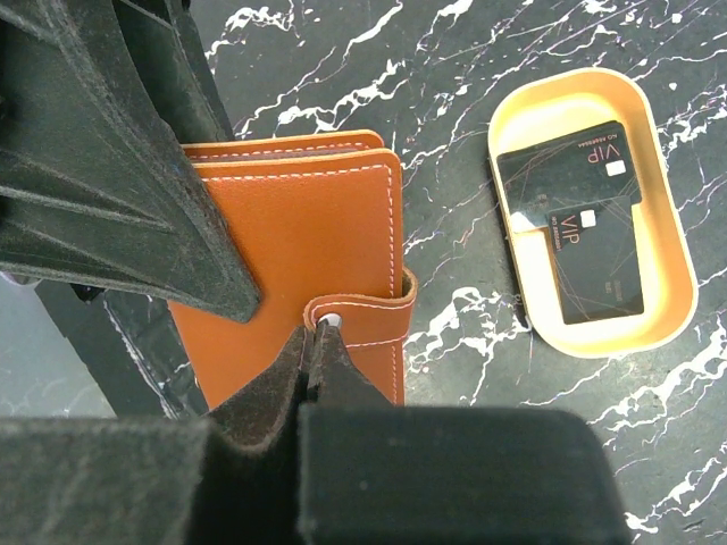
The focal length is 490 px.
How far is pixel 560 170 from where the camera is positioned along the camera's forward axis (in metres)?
0.352

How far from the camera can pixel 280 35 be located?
1.424 feet

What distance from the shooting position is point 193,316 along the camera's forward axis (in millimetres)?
154

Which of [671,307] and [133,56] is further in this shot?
[671,307]

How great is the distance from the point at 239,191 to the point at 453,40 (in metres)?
0.336

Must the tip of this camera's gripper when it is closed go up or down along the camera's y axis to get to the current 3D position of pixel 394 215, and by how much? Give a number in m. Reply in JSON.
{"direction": "up", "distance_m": 0.034}

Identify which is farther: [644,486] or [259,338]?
[644,486]

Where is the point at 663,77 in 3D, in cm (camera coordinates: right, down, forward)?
(21.5, -14.0, 36.2)

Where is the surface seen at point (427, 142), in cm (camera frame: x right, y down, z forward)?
(5.1, -10.4, 40.0)

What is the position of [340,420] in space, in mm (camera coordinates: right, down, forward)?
(-2, 10, 34)

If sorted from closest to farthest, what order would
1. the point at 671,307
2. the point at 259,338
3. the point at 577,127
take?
the point at 259,338
the point at 671,307
the point at 577,127

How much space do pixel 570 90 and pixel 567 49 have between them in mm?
50

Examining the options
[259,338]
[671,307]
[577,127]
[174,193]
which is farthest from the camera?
[577,127]

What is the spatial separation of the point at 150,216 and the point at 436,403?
315 mm

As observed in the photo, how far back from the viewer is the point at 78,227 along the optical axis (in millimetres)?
126

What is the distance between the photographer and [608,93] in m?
0.345

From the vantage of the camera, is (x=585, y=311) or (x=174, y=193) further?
(x=585, y=311)

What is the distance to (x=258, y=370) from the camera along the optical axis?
0.166 metres

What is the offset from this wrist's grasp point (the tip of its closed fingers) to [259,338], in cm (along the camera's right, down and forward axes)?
(-1.9, 0.2, 0.8)

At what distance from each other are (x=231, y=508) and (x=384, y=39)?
1.401 ft

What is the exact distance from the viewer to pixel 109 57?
0.096m

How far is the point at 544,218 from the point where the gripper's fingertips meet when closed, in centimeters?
25.6

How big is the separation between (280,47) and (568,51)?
23.7 centimetres

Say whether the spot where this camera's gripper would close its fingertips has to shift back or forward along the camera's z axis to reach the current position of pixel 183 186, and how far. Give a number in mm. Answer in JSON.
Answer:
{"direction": "back", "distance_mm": 32}

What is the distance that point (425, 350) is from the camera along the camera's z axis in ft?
1.296

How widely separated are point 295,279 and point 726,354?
0.342 m

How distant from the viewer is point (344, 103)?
16.45 inches
